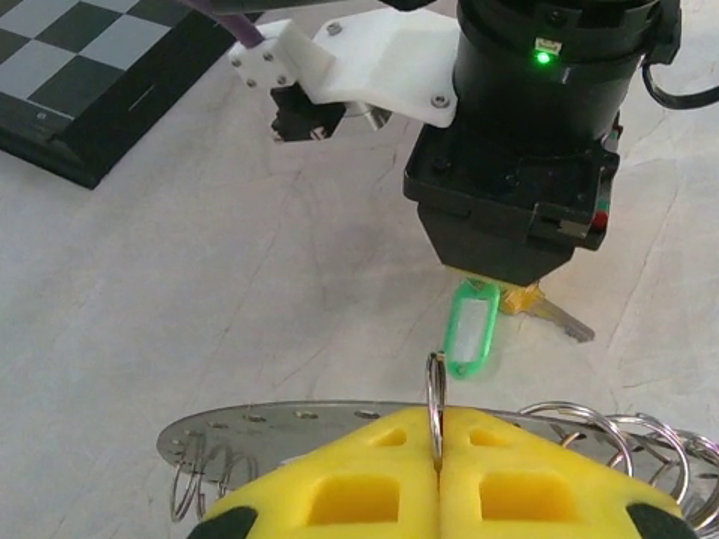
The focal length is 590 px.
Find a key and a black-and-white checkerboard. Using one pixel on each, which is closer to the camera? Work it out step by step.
Key: pixel (530, 301), depth ≈ 26.9 cm
Black-and-white checkerboard: pixel (47, 48), depth ≈ 34.9 cm
Compare the depths: 26.9 < 34.9
Answer: key
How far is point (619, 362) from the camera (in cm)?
25.2
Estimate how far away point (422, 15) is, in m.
0.202
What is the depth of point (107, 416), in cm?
26.0
